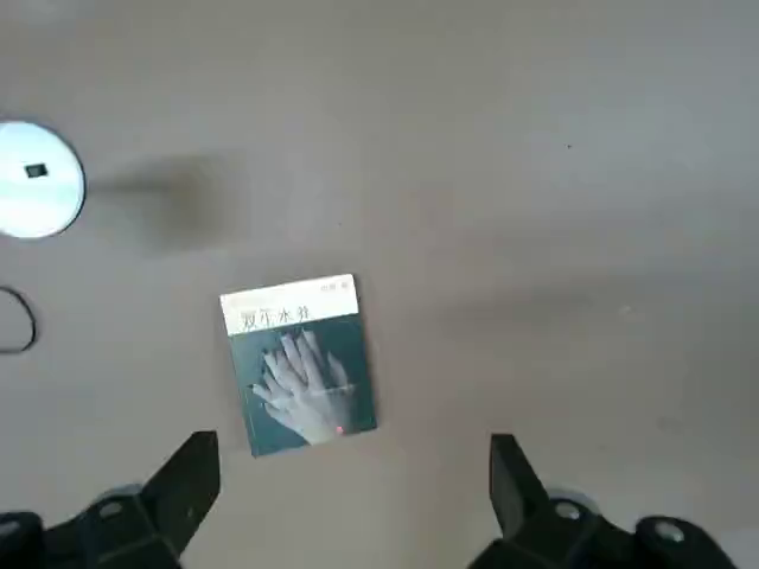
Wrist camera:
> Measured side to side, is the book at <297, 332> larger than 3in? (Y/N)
Y
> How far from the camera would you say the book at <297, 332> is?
approx. 22.8in
